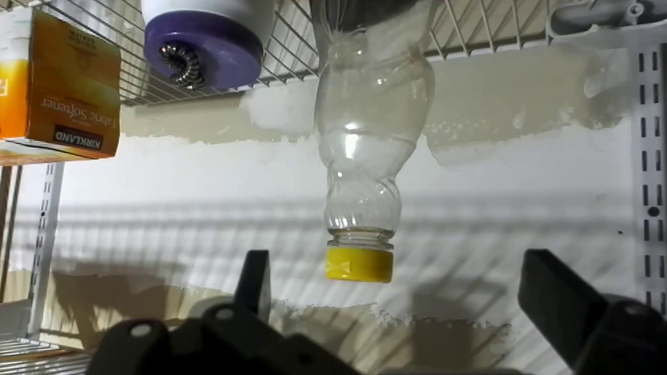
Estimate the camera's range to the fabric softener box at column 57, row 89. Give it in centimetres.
45.2 centimetres
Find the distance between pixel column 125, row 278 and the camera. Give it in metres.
0.707 metres
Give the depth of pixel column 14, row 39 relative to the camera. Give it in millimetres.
434 millimetres
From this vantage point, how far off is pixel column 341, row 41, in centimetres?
27.5 centimetres
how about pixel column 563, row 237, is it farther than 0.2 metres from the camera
Yes
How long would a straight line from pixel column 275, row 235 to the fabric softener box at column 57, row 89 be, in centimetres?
29.6 centimetres
